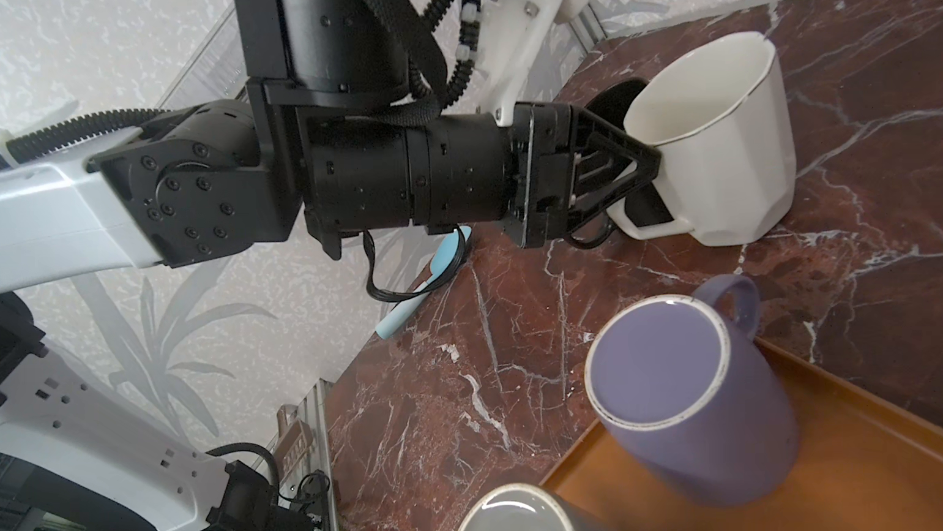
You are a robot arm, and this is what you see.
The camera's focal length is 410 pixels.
To tow the white cup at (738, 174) further from the centre of the photo, which side of it should the rope be tied to, right or left?

Right

If you cropped rows off the top of the photo one at a time, which of the white cup or the purple mug would disappear first?

The white cup

